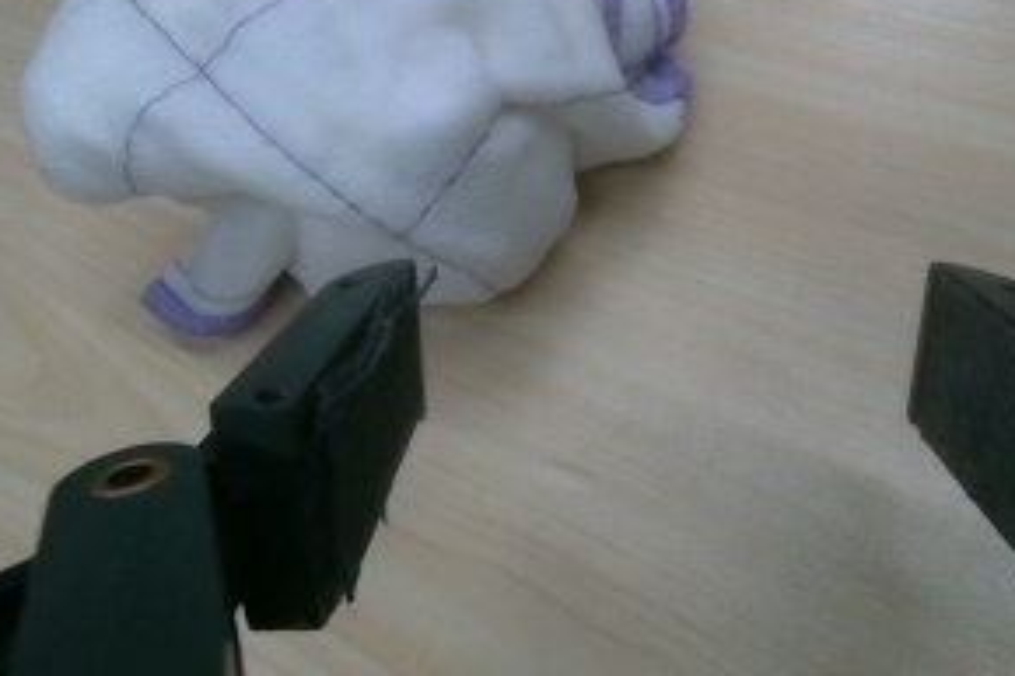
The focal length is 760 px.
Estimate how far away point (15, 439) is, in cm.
16.2
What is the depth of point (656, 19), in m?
0.162
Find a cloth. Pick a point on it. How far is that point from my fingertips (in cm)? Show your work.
Where the fingertips would meet: pixel (657, 300), depth ~ 11.2 cm
Cloth: pixel (365, 82), depth ~ 12.8 cm
Ahead = object depth - fingertip depth = 12.8 - 11.2 = 1.6 cm
Right of the fingertips ~ -4.8 cm
Down from the fingertips ~ -3.6 cm
Straight-line distance = sqrt(ahead**2 + right**2 + down**2) = sqrt(1.6**2 + (-4.8)**2 + (-3.6)**2) = 6.2 cm
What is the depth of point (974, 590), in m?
0.118
